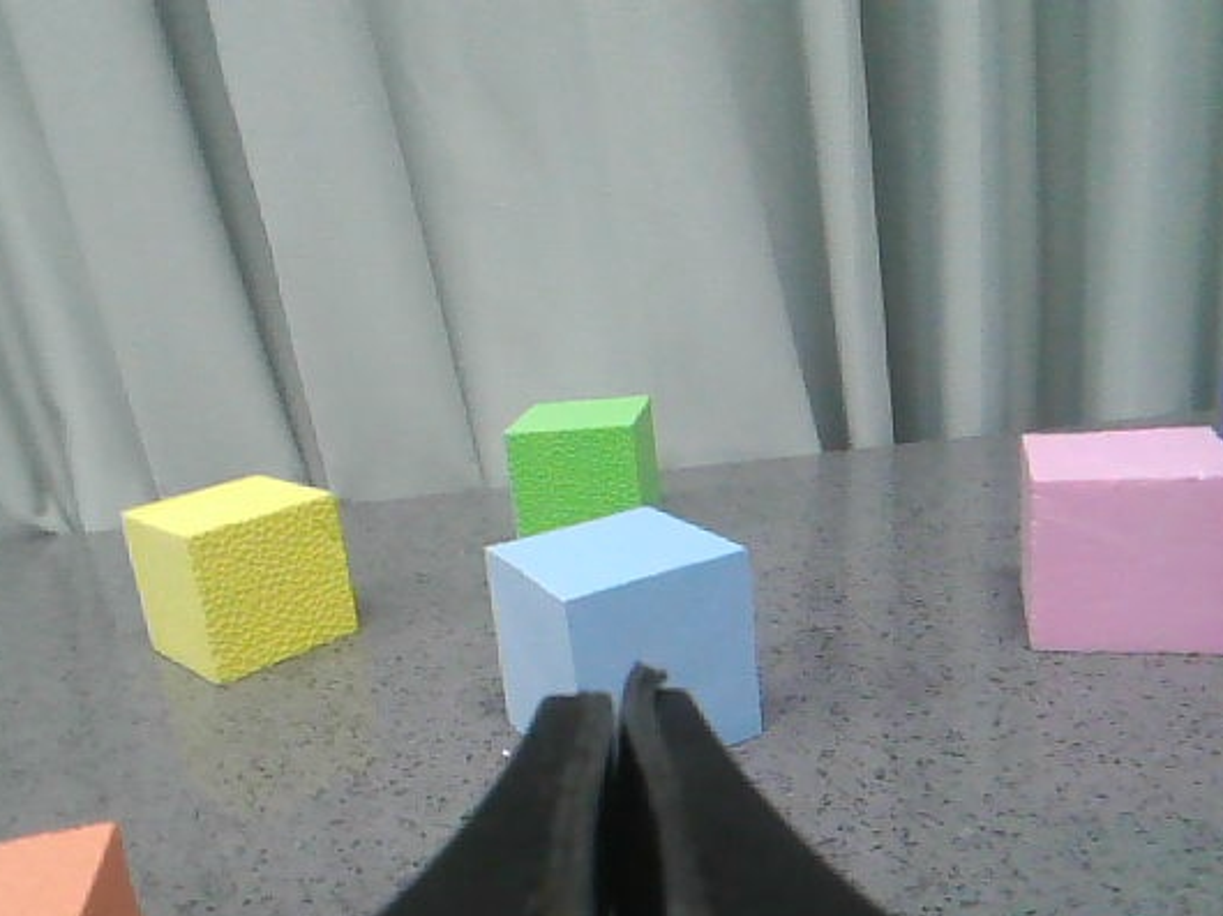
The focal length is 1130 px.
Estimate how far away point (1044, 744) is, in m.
0.322
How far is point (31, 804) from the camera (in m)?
0.354
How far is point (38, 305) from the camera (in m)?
0.630
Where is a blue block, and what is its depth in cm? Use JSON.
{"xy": [594, 598], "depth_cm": 30.6}
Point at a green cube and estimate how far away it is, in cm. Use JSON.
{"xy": [582, 455], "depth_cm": 51.0}
